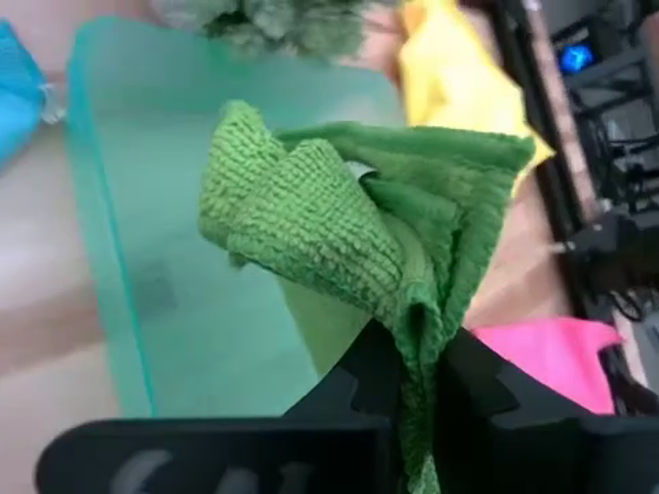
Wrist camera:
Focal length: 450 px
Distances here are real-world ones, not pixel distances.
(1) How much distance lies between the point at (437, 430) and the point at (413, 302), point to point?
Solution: 0.024 m.
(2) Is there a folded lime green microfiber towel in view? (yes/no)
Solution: Yes.
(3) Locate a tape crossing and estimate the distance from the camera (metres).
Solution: Can't see any tape crossing.
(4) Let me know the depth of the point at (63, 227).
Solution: 0.213 m.
